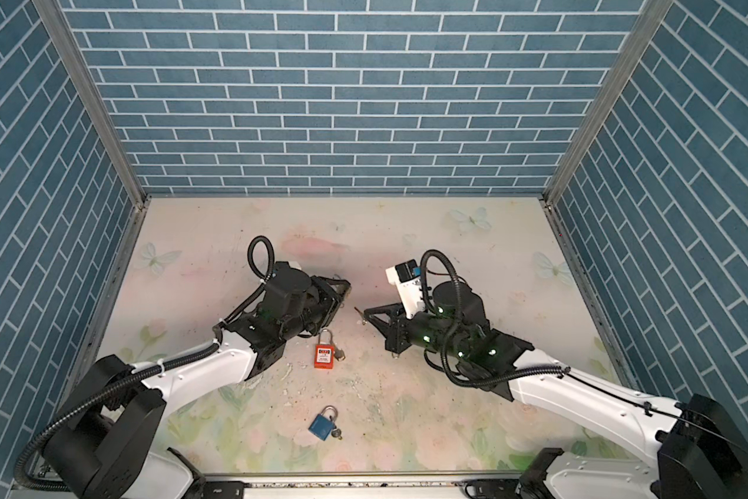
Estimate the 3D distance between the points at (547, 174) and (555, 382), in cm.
84.4
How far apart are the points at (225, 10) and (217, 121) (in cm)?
27.5
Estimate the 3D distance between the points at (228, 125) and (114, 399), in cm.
75.6
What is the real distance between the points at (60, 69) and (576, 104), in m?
1.182
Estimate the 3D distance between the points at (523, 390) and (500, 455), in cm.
32.6
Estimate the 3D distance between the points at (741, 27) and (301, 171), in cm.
91.4
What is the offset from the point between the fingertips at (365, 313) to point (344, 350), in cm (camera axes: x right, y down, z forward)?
-3.3, 10.6, 14.1
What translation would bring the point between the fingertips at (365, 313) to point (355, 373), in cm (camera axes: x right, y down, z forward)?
-1.2, 14.7, 10.8
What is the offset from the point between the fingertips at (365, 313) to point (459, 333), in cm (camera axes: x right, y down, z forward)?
12.1, -0.1, -17.3
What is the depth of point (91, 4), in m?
0.868
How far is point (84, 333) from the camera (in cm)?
101.0
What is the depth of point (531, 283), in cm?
106.4
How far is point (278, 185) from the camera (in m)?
1.247
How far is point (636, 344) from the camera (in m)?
0.944
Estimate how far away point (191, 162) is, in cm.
118.4
